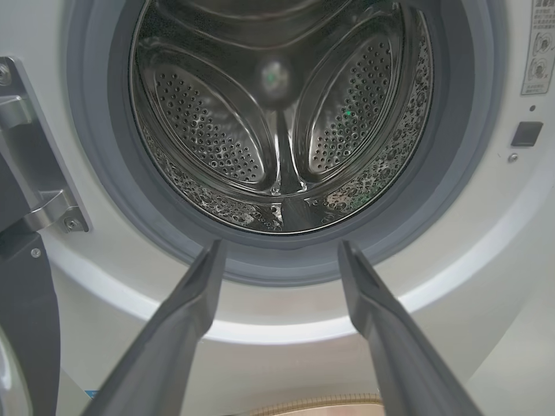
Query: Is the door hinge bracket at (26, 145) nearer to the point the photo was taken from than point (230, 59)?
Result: yes
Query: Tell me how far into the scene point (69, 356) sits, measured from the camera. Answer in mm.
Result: It's about 311 mm away.
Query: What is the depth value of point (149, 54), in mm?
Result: That's 508 mm.
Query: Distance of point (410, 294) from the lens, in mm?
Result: Roughly 309 mm from the viewpoint.
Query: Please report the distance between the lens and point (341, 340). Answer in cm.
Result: The camera is 32 cm from point (341, 340).
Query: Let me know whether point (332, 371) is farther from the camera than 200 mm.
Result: yes
